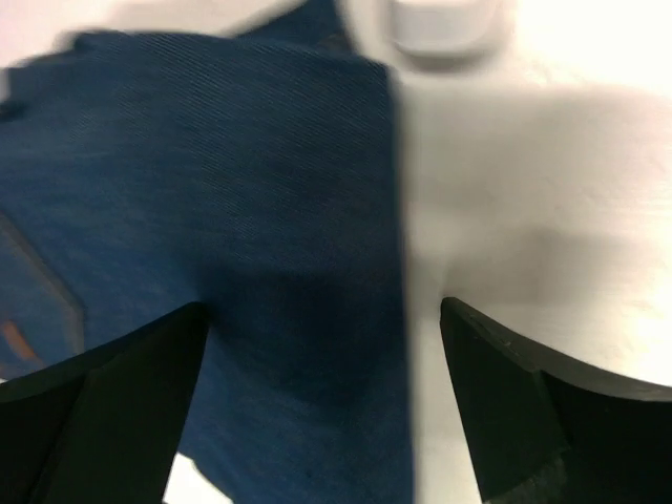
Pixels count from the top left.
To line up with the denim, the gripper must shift left.
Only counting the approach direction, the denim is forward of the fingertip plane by 2.8cm.
